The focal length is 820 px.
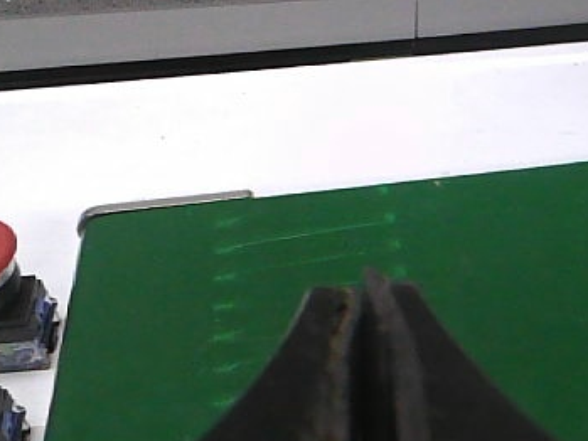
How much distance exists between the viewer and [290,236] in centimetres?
36.6

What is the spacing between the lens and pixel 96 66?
0.566 m

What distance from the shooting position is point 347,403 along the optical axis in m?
0.096

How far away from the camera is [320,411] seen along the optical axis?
8.4 cm

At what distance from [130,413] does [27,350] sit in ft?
0.359

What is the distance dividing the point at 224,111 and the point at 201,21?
63 mm

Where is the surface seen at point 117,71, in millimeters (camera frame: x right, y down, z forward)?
(-120, -102, 568)

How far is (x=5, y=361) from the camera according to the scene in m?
0.409

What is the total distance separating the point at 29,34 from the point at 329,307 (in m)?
0.482

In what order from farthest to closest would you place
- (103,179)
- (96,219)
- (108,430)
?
(103,179) > (96,219) > (108,430)

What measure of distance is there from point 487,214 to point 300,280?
0.290 feet

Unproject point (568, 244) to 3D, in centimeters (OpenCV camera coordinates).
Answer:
(11.7, 1.1, 34.8)

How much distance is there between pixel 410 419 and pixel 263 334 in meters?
0.252

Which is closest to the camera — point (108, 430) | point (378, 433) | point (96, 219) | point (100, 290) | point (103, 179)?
point (378, 433)

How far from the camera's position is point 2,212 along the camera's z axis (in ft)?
1.605

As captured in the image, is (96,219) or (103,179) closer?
(96,219)

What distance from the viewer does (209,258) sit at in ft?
1.190

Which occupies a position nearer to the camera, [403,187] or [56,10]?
[403,187]

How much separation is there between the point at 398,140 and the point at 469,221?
0.481ft

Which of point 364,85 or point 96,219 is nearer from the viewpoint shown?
point 96,219

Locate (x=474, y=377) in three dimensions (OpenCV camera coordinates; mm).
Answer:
(20, 17, 90)

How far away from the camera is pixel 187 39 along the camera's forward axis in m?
0.550

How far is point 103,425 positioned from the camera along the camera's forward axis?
12.36 inches
